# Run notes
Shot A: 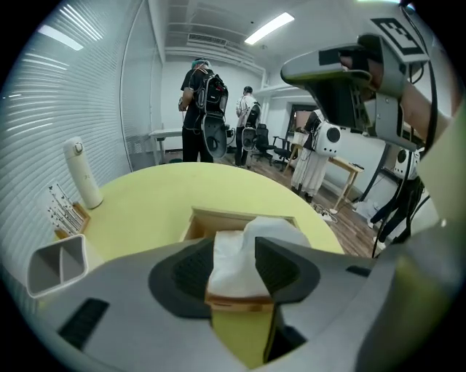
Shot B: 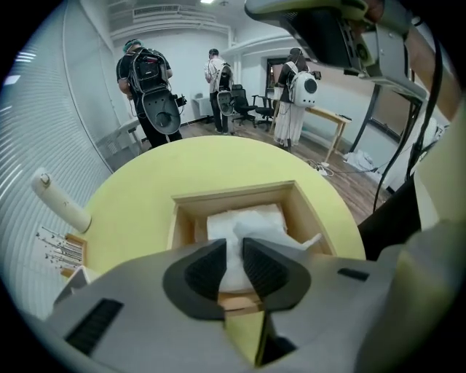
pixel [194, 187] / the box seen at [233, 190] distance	0.17 m
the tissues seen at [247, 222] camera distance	0.12 m
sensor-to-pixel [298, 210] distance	0.12 m
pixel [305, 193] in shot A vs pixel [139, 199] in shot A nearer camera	pixel [139, 199] in shot A
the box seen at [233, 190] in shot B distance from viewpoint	0.12 m
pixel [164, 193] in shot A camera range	0.32 m
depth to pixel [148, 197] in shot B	0.24 m
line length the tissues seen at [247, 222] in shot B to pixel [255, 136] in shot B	2.30 m
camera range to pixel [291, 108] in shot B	1.25 m
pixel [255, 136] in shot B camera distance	2.11 m
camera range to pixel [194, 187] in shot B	0.26 m
